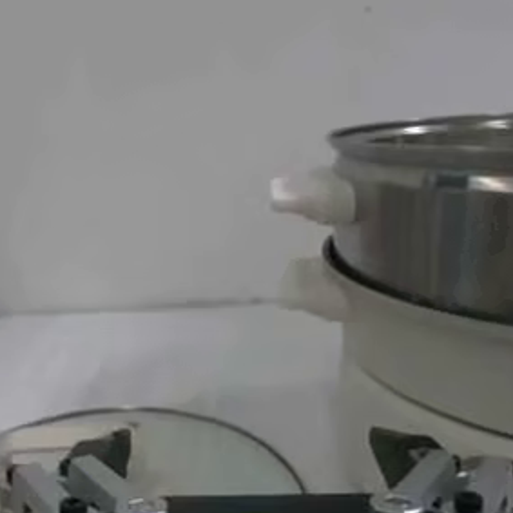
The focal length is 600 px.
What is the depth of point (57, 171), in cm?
68.8
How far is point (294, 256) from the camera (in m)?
0.711
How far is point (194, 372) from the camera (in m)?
0.564
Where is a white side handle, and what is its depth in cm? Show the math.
Location: (314, 194)
Endpoints: (271, 195), (354, 195)
Apparent size = 354 − 271 = 83 px
Actual size ≈ 4.5 cm
Distance from the camera = focal length × actual size / apparent size = 600 × 4.5 / 83 = 32.5 cm
